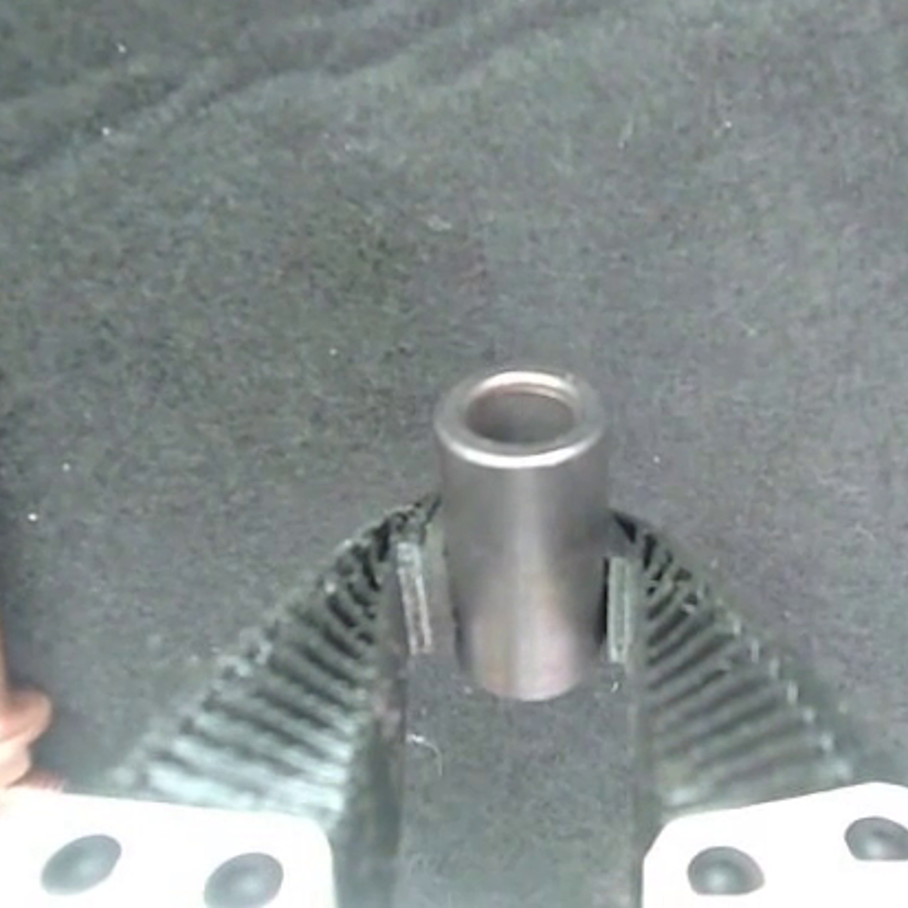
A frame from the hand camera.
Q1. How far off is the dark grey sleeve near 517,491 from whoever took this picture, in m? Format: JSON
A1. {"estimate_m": 0.104}

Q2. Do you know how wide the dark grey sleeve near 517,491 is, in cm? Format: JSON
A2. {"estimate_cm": 2.0}

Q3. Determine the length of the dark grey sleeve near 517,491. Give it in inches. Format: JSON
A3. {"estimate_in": 1.6}

